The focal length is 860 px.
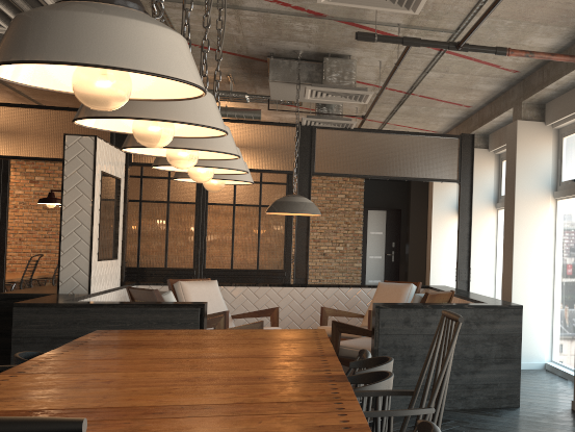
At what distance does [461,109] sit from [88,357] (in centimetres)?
817

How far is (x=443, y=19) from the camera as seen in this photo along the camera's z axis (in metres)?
6.96

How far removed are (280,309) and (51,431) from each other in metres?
8.99

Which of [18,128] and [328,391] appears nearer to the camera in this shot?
[328,391]

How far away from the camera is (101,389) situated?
10.2 ft

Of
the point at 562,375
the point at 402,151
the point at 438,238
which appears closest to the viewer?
the point at 562,375

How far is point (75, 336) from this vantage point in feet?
22.3

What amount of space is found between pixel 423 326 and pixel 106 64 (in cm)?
539

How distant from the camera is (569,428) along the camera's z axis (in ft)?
19.3

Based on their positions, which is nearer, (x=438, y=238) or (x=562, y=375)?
(x=562, y=375)

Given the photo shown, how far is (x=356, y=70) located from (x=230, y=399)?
617cm

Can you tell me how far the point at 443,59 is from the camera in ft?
27.7

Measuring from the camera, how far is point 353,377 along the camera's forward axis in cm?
388

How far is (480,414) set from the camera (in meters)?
6.52

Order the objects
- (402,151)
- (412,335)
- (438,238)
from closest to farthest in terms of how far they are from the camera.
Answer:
1. (412,335)
2. (402,151)
3. (438,238)

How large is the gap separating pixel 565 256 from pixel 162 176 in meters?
5.50

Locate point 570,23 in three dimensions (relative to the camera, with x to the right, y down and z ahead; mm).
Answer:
(2151, -1552, 6642)

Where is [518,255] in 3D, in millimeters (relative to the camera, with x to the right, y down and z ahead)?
(2347, 414, 9002)

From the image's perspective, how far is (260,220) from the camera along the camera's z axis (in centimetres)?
1207

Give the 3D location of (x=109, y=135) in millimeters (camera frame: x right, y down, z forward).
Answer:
(-1864, -895, 11066)

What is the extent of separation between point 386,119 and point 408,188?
210 inches

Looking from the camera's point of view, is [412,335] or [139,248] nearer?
[412,335]

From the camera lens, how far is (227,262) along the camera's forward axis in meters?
12.1
